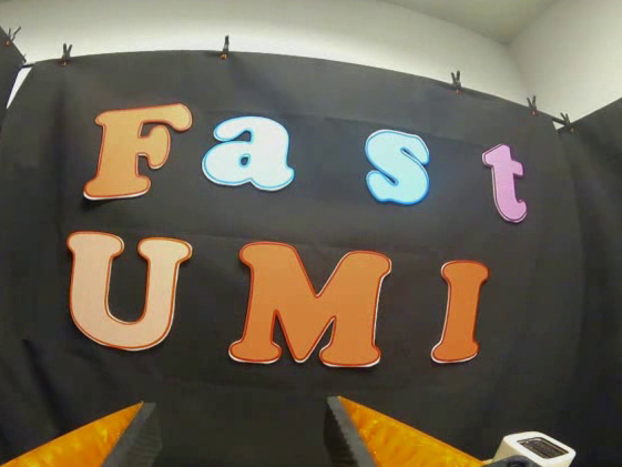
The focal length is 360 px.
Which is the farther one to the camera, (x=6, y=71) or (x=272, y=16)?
(x=272, y=16)

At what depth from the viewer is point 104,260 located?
2.288 feet

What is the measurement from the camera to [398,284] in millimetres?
816

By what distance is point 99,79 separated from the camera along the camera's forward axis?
88.1cm

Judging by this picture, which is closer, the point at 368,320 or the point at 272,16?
the point at 368,320

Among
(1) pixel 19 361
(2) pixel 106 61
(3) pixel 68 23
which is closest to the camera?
(1) pixel 19 361

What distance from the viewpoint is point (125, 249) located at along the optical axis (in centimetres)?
71.9

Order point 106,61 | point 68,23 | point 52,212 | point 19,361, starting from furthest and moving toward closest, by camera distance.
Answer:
point 68,23
point 106,61
point 52,212
point 19,361

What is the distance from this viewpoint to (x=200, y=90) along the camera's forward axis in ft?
3.005

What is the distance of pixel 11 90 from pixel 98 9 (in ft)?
7.284

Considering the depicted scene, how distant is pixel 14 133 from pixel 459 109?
1405mm

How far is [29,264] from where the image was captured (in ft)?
2.164

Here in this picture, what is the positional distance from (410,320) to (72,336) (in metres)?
0.795

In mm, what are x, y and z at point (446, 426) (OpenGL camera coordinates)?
(393, -561, -767)

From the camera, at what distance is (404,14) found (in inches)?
98.32

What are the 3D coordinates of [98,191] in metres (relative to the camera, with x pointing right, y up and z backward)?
(-0.517, 0.124, -0.753)

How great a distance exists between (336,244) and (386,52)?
2270 millimetres

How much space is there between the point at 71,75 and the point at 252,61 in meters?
0.602

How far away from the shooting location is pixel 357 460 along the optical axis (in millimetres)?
92

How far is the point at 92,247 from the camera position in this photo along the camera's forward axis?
2.300 feet

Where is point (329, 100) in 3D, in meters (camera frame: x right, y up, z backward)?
(0.071, 0.438, -0.974)

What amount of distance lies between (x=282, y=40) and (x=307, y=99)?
1.702 m

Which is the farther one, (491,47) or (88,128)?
(491,47)
